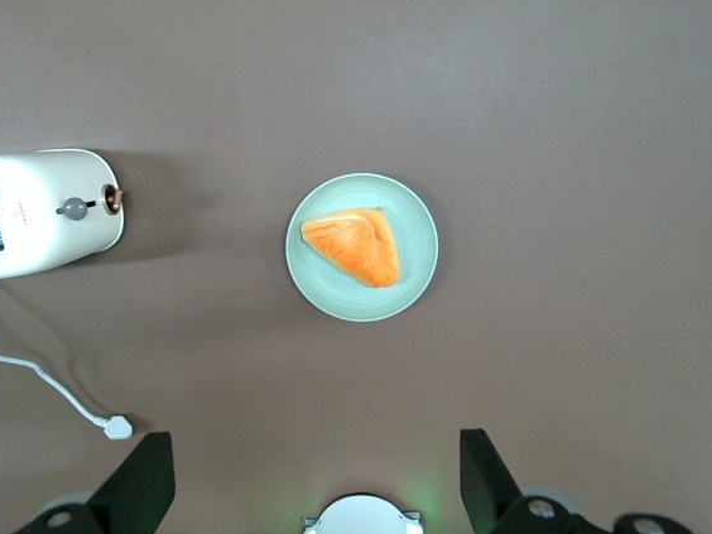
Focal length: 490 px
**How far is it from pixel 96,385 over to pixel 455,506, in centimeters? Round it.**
roughly 58 cm

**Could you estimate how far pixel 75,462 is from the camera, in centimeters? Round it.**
roughly 75 cm

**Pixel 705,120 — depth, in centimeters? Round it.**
roughly 61 cm

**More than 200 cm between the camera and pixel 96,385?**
nope

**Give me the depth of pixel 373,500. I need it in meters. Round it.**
roughly 0.74 m

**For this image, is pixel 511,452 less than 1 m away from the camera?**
yep

